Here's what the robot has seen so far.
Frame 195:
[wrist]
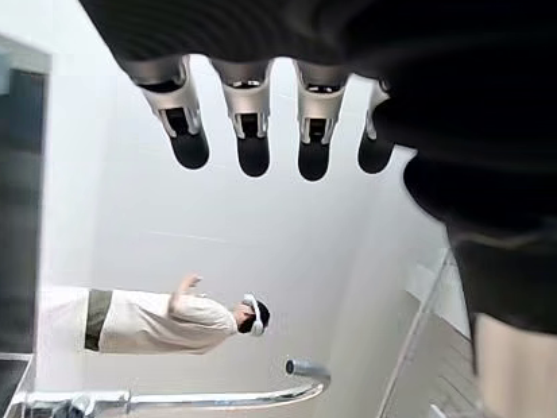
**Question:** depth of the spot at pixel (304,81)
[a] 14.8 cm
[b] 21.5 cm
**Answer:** a

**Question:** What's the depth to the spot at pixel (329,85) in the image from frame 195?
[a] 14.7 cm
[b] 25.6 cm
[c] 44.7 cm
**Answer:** a

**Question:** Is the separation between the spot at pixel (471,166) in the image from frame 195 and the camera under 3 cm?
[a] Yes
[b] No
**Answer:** b

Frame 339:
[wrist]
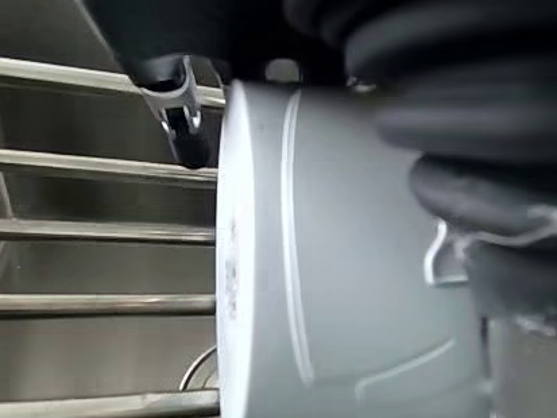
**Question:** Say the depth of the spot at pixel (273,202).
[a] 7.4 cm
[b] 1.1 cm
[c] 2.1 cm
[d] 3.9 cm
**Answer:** a

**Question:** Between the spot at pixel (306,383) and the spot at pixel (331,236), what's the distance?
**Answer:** 2.6 cm.

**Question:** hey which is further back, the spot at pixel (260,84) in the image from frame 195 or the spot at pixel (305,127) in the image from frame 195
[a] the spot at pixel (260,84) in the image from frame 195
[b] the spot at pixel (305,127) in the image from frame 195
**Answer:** b

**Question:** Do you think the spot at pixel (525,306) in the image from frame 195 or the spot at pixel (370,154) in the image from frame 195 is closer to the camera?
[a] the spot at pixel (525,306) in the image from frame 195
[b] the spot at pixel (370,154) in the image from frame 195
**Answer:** a

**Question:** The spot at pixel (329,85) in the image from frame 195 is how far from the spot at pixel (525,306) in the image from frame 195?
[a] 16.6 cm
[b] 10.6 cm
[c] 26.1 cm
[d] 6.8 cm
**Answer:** b

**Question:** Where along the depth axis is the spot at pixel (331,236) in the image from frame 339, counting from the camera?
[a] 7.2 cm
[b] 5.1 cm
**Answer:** a

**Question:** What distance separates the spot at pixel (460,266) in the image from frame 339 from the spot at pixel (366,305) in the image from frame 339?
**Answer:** 1.8 cm.

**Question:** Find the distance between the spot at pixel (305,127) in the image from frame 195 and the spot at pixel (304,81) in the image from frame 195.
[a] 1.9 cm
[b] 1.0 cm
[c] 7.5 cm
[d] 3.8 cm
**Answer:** d

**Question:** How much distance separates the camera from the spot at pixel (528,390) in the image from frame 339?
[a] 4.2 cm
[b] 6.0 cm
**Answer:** b

